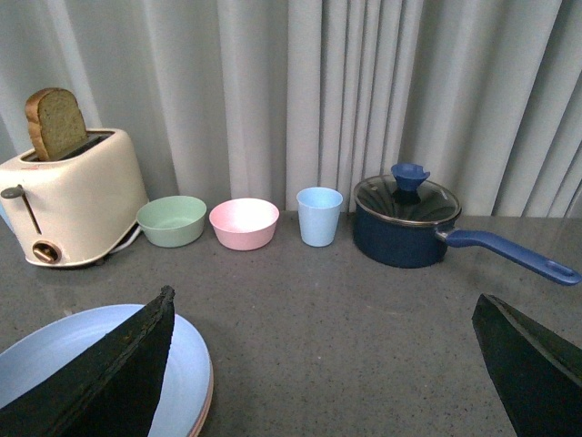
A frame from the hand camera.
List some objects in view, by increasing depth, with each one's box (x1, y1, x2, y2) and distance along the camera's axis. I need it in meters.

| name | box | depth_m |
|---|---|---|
| light blue plate | [0, 305, 212, 437] | 0.385 |
| cream toaster | [0, 128, 148, 268] | 0.504 |
| dark blue saucepan | [354, 164, 582, 285] | 0.519 |
| bread slice | [25, 87, 87, 161] | 0.550 |
| light blue cup | [296, 187, 343, 247] | 0.634 |
| pink bowl | [209, 198, 279, 250] | 0.659 |
| green bowl | [136, 196, 206, 248] | 0.673 |

